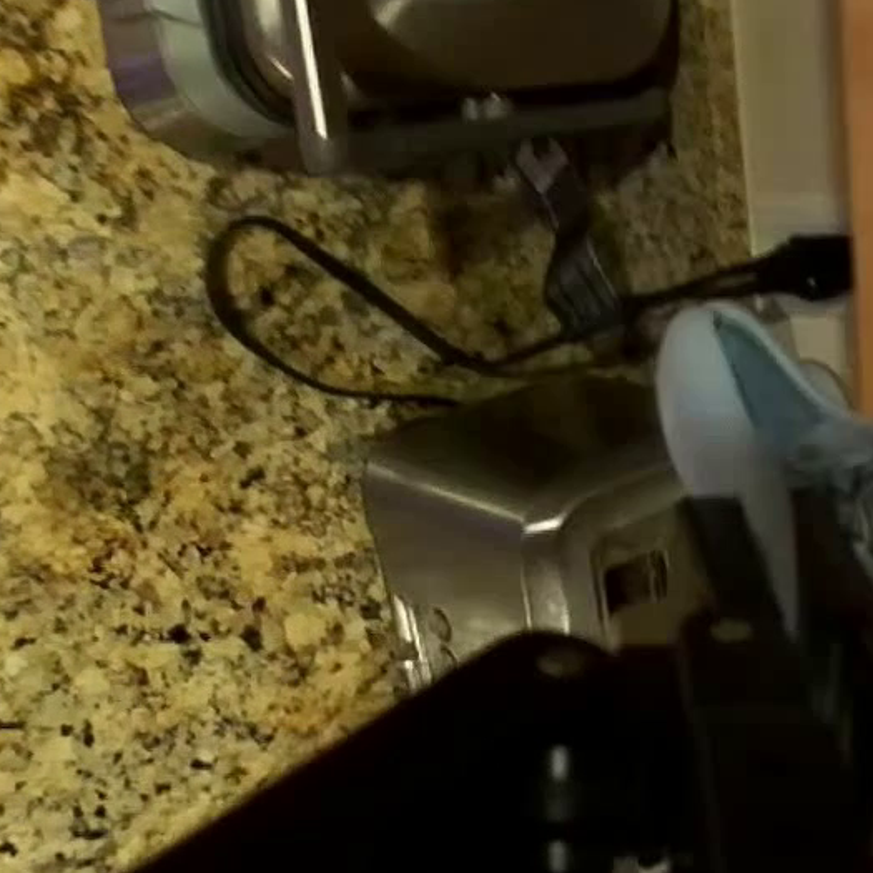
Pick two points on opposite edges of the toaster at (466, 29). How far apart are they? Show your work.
Physical span ≈ 28.9 cm
Opposite edges: (102, 29), (675, 29)
Span in pixels = 675 - 102 = 573 px
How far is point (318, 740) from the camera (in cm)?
75.2
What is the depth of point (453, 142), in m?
0.55
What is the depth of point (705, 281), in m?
0.67
